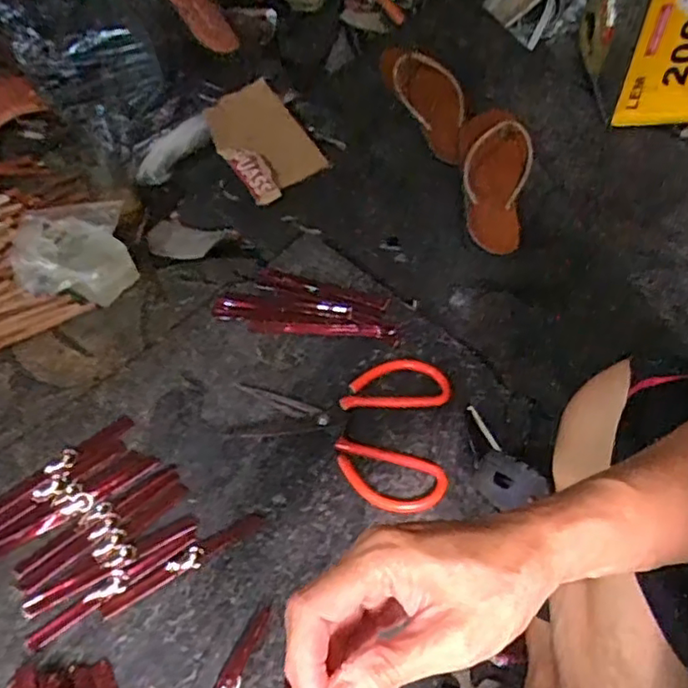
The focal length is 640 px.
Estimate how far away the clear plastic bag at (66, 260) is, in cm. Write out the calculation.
Edge pixels: (10, 263), (135, 263)
True span ~ 14.4 cm
Span in the image = 135 - 10 = 125 px
Depth = focal length * true span / span in the image = 640 * 14.4 / 125 = 73.7 cm
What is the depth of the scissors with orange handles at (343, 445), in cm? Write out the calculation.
Edge pixels: (239, 386), (451, 386)
True span ~ 20.9 cm
Span in the image = 451 - 239 = 212 px
Depth = focal length * true span / span in the image = 640 * 20.9 / 212 = 63.1 cm
